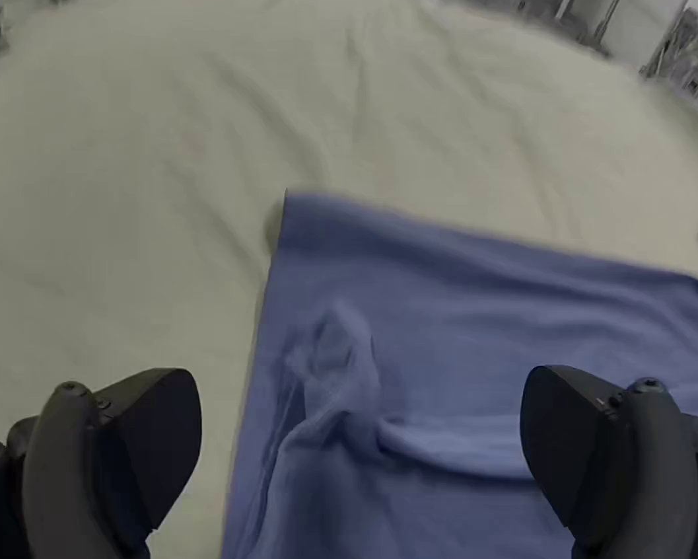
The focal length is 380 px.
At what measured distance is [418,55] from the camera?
1.371 feet

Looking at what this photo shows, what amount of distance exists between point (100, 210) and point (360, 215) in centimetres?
18.1

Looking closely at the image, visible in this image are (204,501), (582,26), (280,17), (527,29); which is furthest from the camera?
(582,26)

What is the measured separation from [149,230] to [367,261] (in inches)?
5.62

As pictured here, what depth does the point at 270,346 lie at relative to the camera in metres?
0.200

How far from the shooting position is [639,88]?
1.962ft

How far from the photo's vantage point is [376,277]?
0.753 feet

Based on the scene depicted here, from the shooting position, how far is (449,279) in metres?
0.239

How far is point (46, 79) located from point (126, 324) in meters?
0.325

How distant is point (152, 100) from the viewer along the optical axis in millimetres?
286

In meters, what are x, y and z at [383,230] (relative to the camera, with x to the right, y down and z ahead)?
(0.022, -0.031, 0.238)

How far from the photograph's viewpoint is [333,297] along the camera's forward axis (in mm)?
220

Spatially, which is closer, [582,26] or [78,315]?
[78,315]

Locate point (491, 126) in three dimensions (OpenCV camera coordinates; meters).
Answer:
(0.154, -0.159, 0.356)

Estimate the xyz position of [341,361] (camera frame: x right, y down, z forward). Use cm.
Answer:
(-0.4, 4.4, 19.7)

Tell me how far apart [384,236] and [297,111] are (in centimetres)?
15.8

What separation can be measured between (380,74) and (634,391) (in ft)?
1.318

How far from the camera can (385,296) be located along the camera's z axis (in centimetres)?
22.5

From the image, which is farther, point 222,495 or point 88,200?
point 88,200

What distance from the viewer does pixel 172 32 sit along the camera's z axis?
358mm

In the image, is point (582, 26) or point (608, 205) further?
point (582, 26)

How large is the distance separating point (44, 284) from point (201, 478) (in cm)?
14.8

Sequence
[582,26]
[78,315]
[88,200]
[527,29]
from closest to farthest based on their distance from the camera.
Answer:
1. [78,315]
2. [88,200]
3. [527,29]
4. [582,26]
